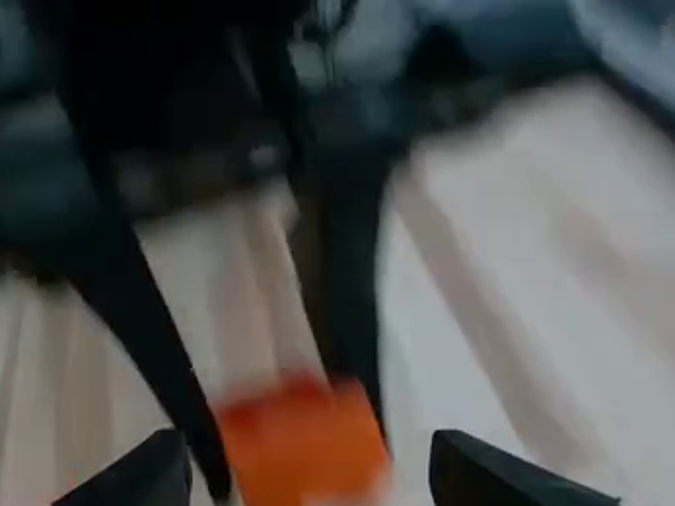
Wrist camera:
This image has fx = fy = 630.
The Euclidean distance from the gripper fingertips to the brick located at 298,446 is 27 mm.
